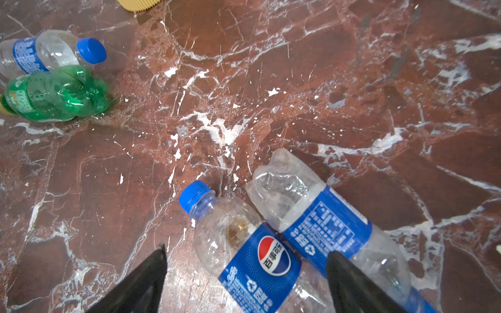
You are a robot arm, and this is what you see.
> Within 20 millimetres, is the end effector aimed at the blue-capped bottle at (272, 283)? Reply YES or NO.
NO
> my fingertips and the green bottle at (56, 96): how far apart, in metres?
0.291 metres
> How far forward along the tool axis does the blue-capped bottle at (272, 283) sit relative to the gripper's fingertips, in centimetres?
1.0 centimetres
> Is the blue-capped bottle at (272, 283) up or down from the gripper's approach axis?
down
